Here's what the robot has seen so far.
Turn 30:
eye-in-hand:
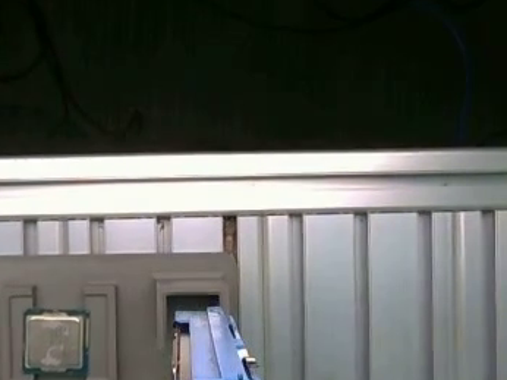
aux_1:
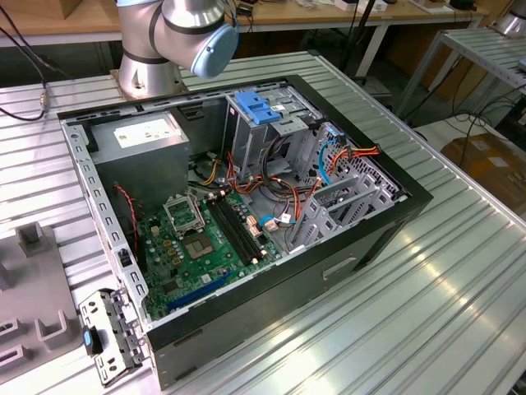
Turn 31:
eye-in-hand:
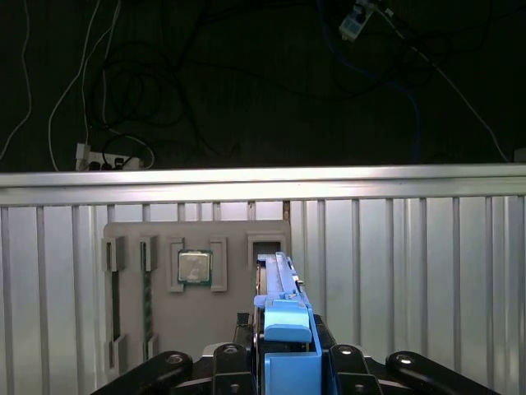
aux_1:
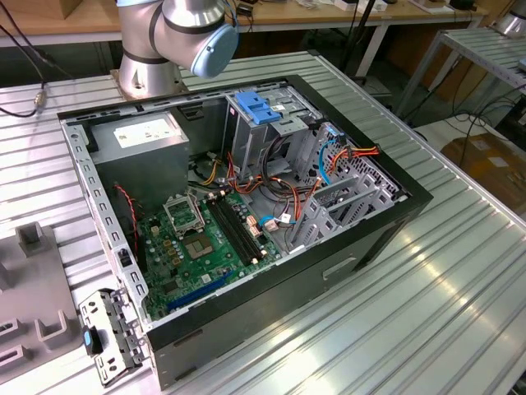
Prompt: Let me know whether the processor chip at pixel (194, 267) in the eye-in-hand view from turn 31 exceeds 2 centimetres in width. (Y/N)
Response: Y

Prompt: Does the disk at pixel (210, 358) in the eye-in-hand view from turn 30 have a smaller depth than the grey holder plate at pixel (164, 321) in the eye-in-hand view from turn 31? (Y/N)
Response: Y

